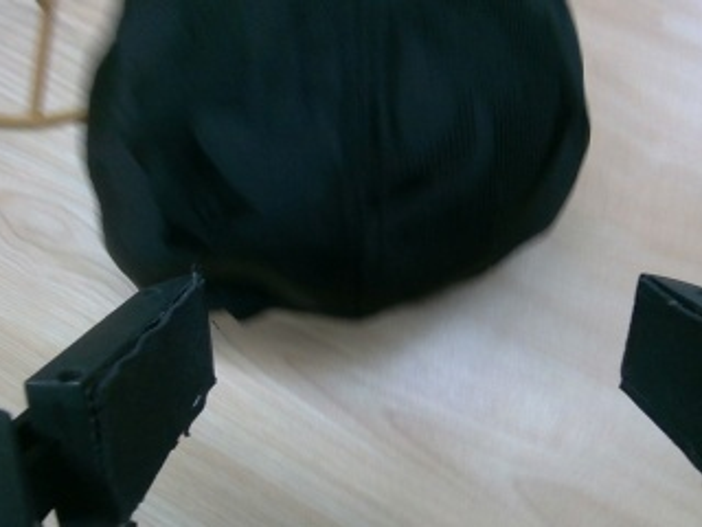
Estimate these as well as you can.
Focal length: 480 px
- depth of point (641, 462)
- Point (641, 462) sits about 7.9 in away.
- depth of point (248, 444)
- Point (248, 444) sits about 8.1 in away.
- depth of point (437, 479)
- Point (437, 479) sits about 7.8 in away.
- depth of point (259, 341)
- Point (259, 341) sits about 8.6 in away.
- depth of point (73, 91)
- Point (73, 91) sits about 10.6 in away.
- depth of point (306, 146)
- Point (306, 146) sits about 5.8 in away.
